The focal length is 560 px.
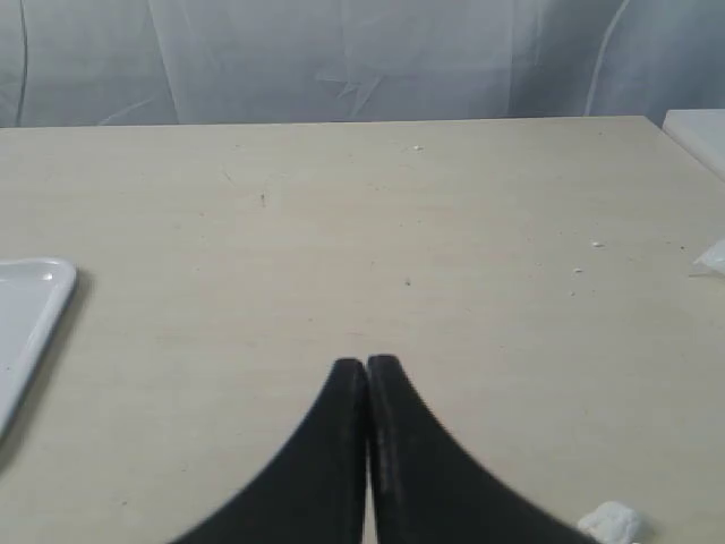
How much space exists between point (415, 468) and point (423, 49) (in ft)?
2.252

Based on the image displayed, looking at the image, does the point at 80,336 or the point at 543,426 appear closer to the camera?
the point at 543,426

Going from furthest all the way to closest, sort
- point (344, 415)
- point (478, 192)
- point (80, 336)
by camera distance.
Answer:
point (478, 192), point (80, 336), point (344, 415)

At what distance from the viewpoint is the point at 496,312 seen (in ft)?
1.257

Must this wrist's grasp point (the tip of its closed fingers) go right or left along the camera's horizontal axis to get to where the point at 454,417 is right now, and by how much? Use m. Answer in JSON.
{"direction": "right", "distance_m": 0.051}

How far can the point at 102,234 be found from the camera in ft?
1.533

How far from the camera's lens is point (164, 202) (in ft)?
1.668

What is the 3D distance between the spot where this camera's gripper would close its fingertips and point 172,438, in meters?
0.222

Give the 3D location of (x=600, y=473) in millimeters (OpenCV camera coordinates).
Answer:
(122, 114, 286)

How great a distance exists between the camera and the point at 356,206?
497mm

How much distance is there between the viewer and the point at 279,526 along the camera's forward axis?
0.061 m

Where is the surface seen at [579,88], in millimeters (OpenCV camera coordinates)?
(285, -209, 735)

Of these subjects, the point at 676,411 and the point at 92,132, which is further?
the point at 92,132

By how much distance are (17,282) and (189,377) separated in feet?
0.568

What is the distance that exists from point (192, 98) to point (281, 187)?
0.280 m

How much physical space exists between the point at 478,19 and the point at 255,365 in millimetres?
528

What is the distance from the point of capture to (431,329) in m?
0.371

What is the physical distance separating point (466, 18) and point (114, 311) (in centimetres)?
52.6

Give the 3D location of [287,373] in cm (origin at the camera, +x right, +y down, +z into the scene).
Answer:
(-4.5, 7.6, 34.1)

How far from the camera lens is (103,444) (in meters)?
0.302

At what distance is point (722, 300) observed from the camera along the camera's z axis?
0.391m

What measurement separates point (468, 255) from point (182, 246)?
228 millimetres

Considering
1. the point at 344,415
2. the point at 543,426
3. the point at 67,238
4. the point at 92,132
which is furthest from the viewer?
the point at 92,132

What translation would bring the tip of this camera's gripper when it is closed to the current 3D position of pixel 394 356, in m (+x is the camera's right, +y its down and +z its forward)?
(0.020, 0.034, 0.231)

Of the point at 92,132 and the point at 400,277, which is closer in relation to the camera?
the point at 400,277

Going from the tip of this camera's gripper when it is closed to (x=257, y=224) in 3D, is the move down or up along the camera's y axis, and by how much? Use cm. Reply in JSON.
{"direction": "up", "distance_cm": 5.4}

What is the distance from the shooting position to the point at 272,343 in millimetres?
361
